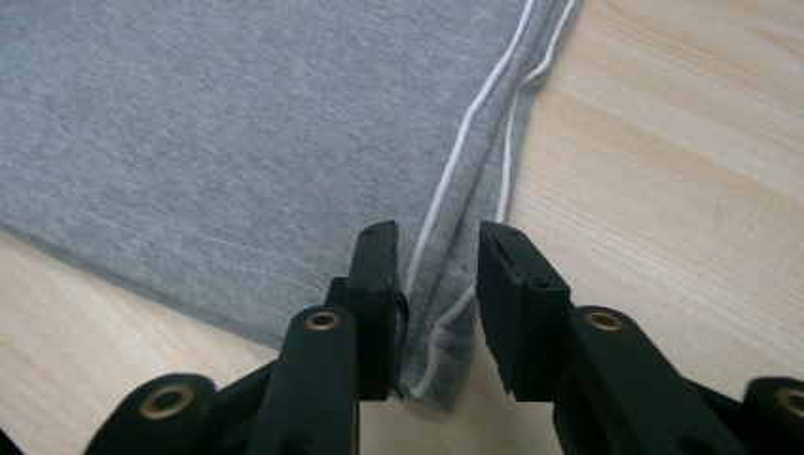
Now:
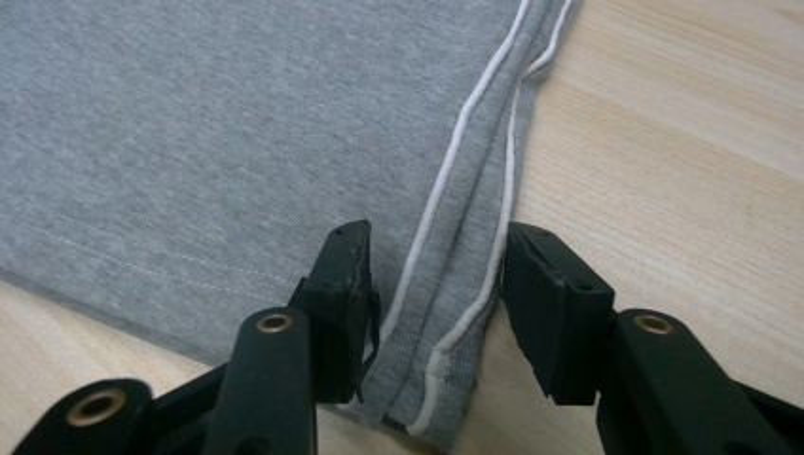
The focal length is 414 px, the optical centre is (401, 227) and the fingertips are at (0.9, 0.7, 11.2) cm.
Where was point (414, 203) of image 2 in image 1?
[421, 195]
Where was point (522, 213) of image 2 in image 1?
[516, 208]
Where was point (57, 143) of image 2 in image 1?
[97, 134]
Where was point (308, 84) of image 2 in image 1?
[326, 87]
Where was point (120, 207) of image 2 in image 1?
[156, 193]
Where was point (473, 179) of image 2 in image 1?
[474, 175]
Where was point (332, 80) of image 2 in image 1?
[348, 84]
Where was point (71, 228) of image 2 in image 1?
[113, 211]
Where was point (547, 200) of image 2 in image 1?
[539, 196]
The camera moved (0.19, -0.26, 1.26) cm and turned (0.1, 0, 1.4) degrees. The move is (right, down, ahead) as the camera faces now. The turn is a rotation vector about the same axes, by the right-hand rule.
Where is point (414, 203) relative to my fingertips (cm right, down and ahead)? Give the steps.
Same point in image 1: (421, 195)
Lens distortion: small
Corrected for the turn = (421, 195) rotated by (-0.1, 0, -1.4) degrees = (420, 195)
Shift in y = 195 - 203 = -8 px, too small to triangulate
Estimated depth ≈ 10.6 cm
Right of the camera = (x - centre x) × depth / focal length = (414 - 401) × 10.6 / 414 = 0.3 cm
Down from the camera = (y - centre y) × depth / focal length = (203 - 227) × 10.6 / 414 = -0.6 cm
From the fingertips = (right, down, depth) - fingertips = (0.3, -0.6, 10.6) - (0.9, 0.7, 11.2) = (-0.6, -1.3, -0.6) cm
Would closing now pinch that exact spot? maybe
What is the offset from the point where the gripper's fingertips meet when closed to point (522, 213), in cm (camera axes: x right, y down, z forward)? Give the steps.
Same point in image 1: (516, 208)
Lens distortion: small
Corrected for the turn = (516, 208) rotated by (-0.1, 0, -1.4) degrees = (516, 206)
Shift in y = 206 - 213 = -7 px, too small to triangulate
Estimated depth ≈ 10.5 cm
Right of the camera = (x - centre x) × depth / focal length = (522 - 401) × 10.5 / 414 = 3.1 cm
Down from the camera = (y - centre y) × depth / focal length = (213 - 227) × 10.5 / 414 = -0.4 cm
From the fingertips = (right, down, depth) - fingertips = (3.1, -0.4, 10.5) - (0.9, 0.7, 11.2) = (2.2, -1.1, -0.7) cm
Would closing now pinch that exact spot? maybe
